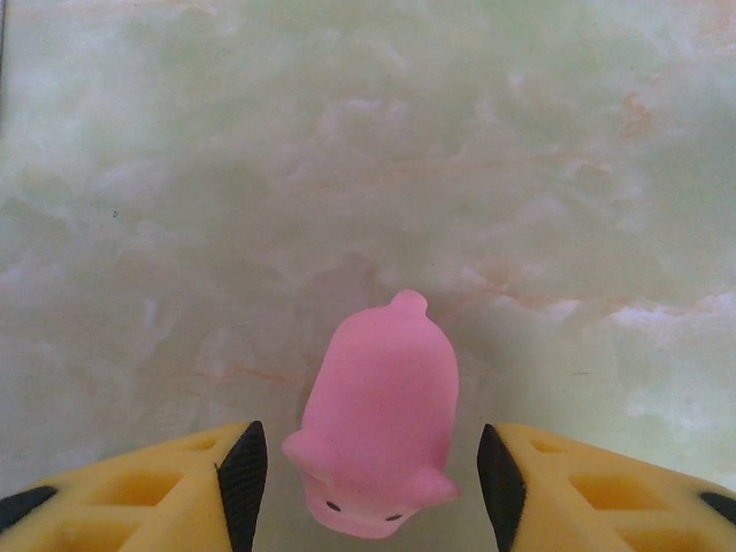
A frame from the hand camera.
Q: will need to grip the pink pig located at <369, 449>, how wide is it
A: about 3.5cm
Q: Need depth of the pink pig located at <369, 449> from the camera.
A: about 8.2cm
